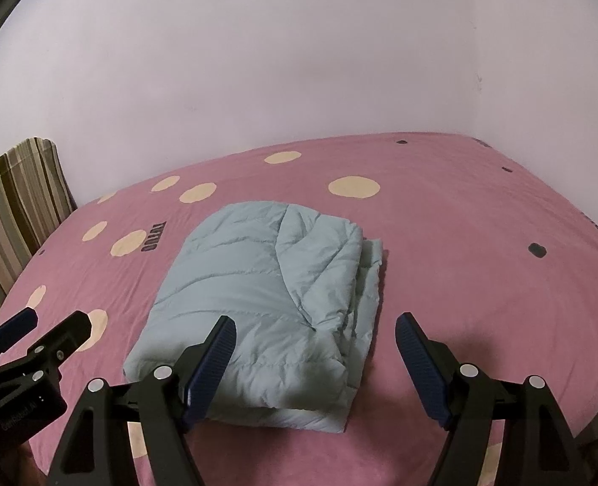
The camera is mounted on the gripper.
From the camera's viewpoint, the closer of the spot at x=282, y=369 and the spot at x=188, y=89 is the spot at x=282, y=369.
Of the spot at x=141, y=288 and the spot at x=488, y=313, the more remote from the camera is the spot at x=141, y=288.
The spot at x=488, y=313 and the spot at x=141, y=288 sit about 523 mm from each other.
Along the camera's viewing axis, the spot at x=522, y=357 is 188 mm out.
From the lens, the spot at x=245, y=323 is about 205 mm away.
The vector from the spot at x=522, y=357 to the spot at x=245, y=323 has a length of 297 mm.
